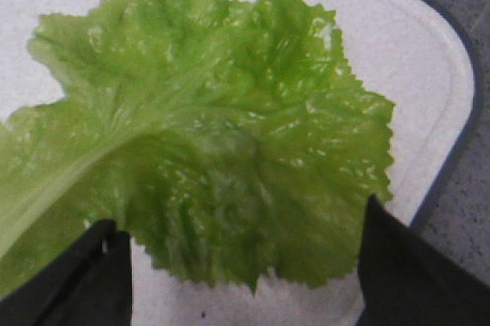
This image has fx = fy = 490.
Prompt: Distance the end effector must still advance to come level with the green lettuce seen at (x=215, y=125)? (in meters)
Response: 0.051 m

